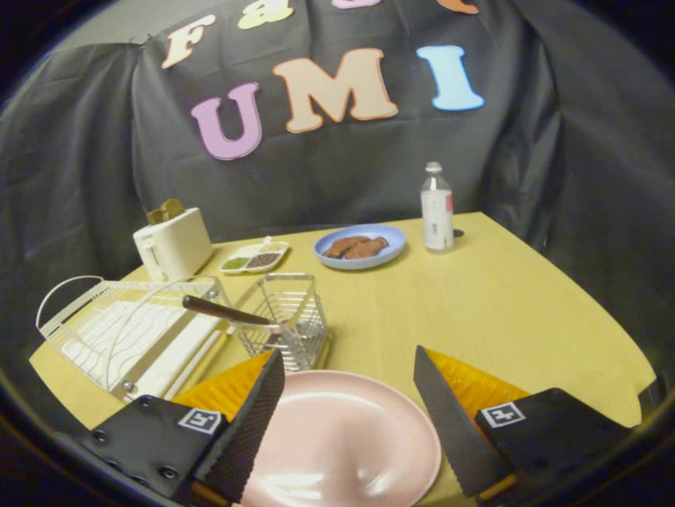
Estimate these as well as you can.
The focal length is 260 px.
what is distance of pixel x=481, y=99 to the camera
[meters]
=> Somewhere near 0.596 m.
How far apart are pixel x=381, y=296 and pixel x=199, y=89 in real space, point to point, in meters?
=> It comes to 1.033 m.
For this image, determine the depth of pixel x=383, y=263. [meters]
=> Depth: 0.498 m.
